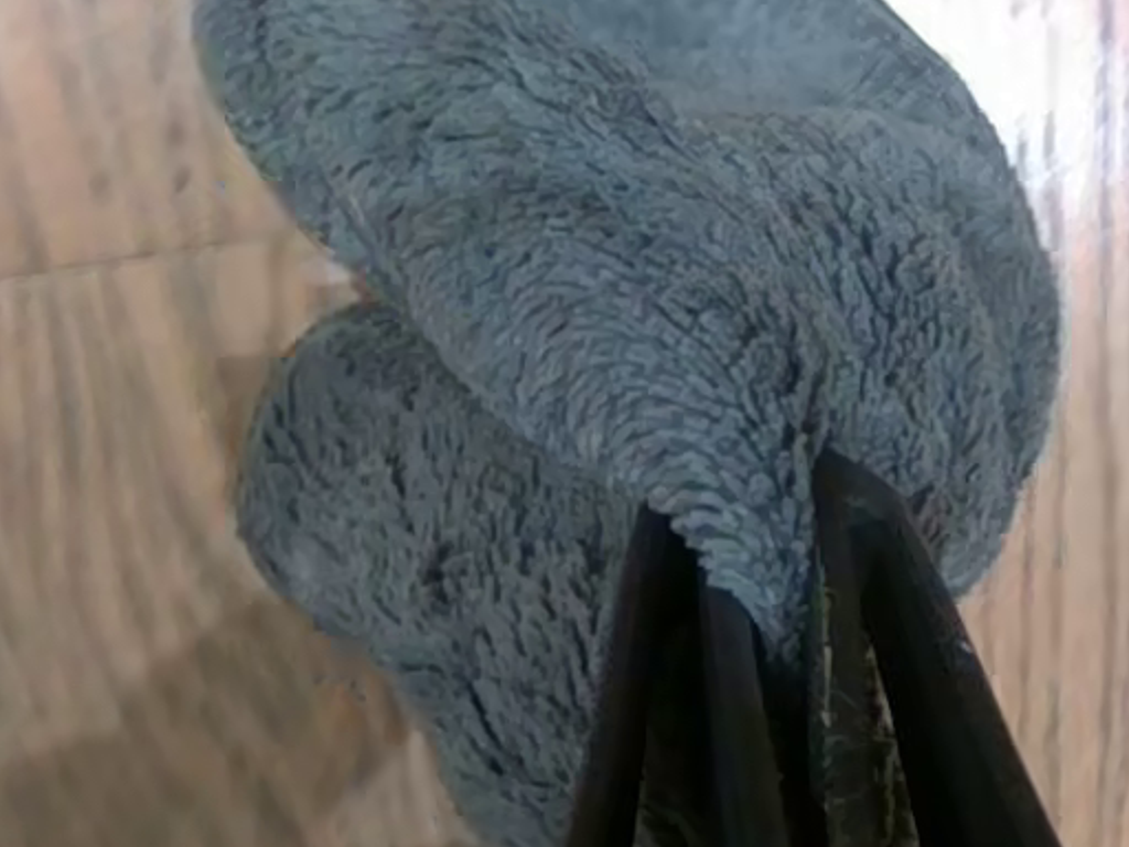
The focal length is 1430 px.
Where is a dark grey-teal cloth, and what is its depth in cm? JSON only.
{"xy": [642, 162], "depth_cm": 15.6}
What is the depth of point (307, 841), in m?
0.25
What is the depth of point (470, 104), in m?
0.16
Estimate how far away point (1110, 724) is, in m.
0.26
